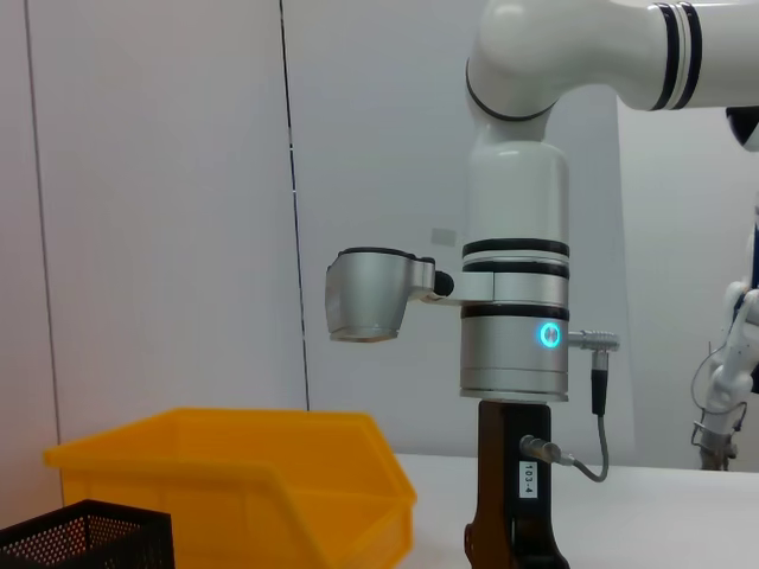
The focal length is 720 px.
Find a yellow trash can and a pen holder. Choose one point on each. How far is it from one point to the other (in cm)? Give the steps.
Yellow trash can: at (238, 475), depth ~ 42.7 cm
Pen holder: at (83, 535), depth ~ 40.9 cm
Difference across the image ~ 8.8 cm
Depth difference = 42.7 - 40.9 = 1.8 cm
Total distance = sqrt(difference across the image**2 + depth difference**2) = sqrt(8.8**2 + 1.8**2) = 9.0 cm
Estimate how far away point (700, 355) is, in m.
2.178
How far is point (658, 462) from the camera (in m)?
2.238
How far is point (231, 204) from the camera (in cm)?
81.7
